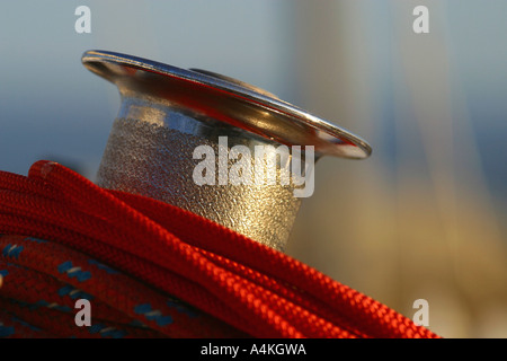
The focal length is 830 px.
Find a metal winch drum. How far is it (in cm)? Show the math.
Pixel: (218, 128)
Opposite edges: (82, 60), (364, 157)
Size in pixels = sqrt((364 - 82)**2 + (157 - 60)**2) = 298 px
Physical size ~ 12.0 cm
Depth = focal length * physical size / size in pixels = 830 * 12.0 / 298 = 33.4 cm
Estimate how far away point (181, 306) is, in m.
0.28
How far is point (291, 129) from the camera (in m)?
0.33
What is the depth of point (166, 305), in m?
0.28
